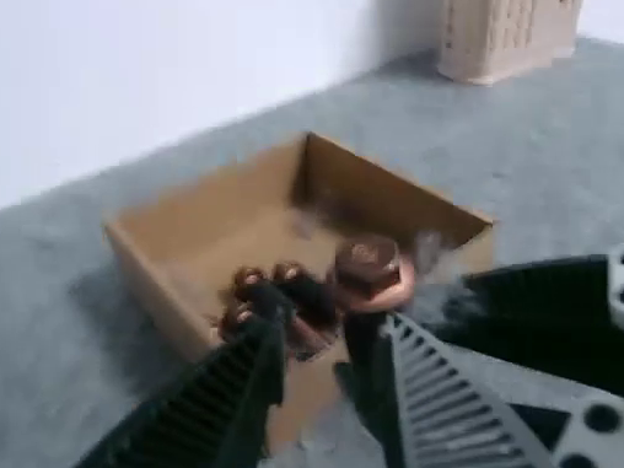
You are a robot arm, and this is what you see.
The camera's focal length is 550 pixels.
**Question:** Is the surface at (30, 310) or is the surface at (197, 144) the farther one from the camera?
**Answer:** surface at (197, 144)

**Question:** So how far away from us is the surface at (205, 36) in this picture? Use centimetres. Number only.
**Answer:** 51.9

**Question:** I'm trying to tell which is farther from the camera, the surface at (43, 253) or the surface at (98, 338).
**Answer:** surface at (43, 253)

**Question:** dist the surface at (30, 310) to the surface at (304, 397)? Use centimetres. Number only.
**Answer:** 15.6

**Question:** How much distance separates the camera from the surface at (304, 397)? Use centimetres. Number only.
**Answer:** 22.9

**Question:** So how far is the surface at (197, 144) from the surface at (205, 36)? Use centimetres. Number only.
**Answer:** 13.2

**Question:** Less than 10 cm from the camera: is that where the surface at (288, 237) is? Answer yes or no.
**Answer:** no

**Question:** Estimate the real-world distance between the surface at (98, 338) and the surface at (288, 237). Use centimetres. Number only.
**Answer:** 11.9

